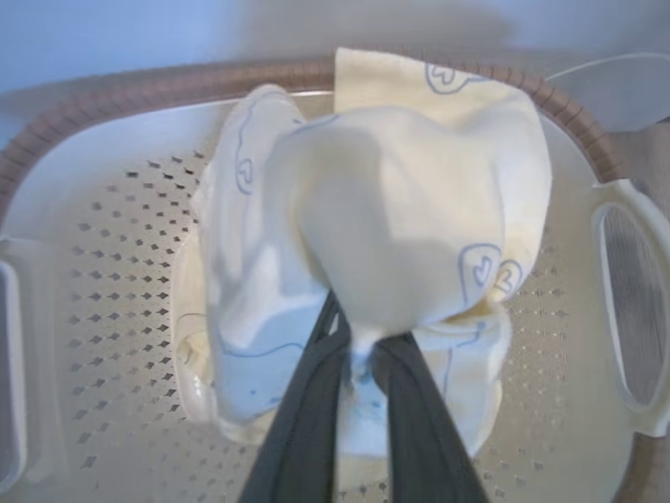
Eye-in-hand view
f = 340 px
The z-distance from the camera to the surface at <184, 79> is 6 inches.
Comparing the surface at <581, 411> and the surface at <630, 420>, the more distant object is the surface at <581, 411>.
The range from the camera to the surface at <540, 454> is 6 inches.
The surface at <602, 186> sits 5 inches from the camera.
